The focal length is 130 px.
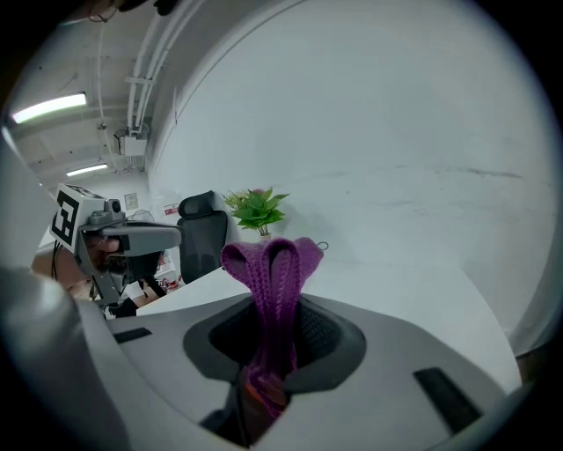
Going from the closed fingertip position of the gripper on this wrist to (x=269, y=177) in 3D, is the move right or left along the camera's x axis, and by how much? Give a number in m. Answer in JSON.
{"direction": "left", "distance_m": 0.042}

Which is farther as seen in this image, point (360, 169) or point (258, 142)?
point (258, 142)

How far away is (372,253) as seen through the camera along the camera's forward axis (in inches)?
15.59

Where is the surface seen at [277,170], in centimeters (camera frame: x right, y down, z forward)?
(-1.4, -23.0, 52.8)

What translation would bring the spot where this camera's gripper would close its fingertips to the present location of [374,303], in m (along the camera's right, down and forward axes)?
(0.224, 0.128, 0.140)

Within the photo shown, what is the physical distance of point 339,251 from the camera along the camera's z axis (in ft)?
1.53

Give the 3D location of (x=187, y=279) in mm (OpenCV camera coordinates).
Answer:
(-707, 409, 850)

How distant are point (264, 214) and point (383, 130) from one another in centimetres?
44.2

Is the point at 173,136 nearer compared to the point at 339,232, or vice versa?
the point at 339,232

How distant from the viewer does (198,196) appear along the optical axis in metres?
0.86

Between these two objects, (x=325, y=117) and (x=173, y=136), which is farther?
(x=173, y=136)

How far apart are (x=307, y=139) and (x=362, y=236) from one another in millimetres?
390

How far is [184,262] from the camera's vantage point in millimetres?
870

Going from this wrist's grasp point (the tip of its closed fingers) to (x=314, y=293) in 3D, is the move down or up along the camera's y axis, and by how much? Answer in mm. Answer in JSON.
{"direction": "down", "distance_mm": 128}

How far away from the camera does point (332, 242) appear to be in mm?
472

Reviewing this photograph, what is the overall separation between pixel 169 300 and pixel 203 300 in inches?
5.43

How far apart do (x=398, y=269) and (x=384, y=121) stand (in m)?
0.46

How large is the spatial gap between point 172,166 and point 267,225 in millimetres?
1639

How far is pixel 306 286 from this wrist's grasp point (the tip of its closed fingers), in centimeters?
29.5

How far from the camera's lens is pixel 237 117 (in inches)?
22.59

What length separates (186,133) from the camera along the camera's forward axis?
939 millimetres

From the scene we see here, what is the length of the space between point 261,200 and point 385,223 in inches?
15.67

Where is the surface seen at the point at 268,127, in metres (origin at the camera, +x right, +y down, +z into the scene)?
(-0.053, -0.423, 0.495)

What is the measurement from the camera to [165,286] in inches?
33.17

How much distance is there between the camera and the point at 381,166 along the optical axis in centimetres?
32.1

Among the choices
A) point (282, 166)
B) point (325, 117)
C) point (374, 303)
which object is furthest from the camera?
point (282, 166)

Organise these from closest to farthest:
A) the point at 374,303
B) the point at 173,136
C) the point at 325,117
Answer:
the point at 374,303
the point at 325,117
the point at 173,136
